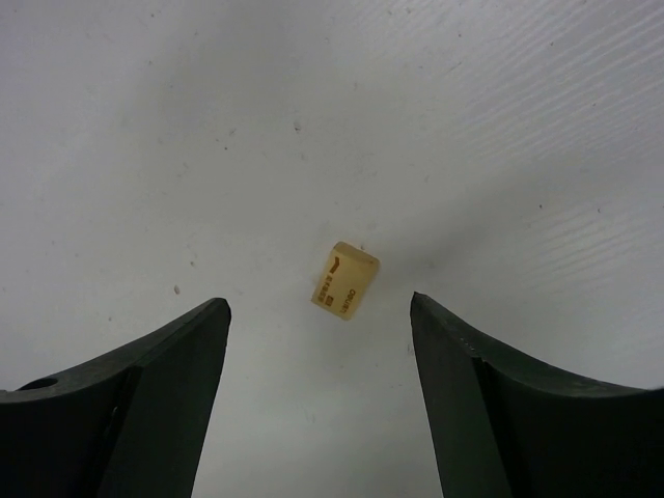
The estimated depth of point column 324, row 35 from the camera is 16.9 cm.
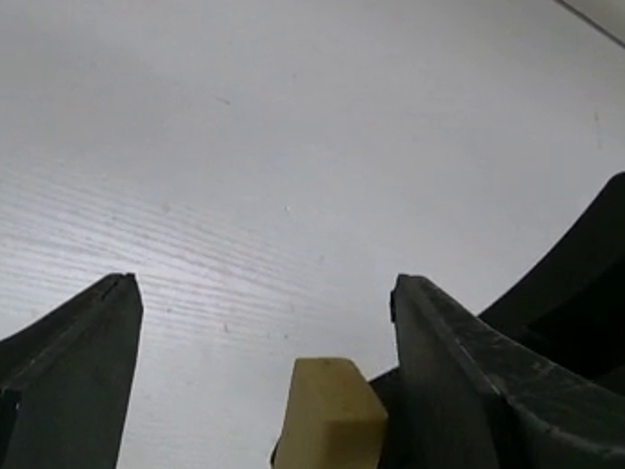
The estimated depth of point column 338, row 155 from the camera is 51.5 cm.
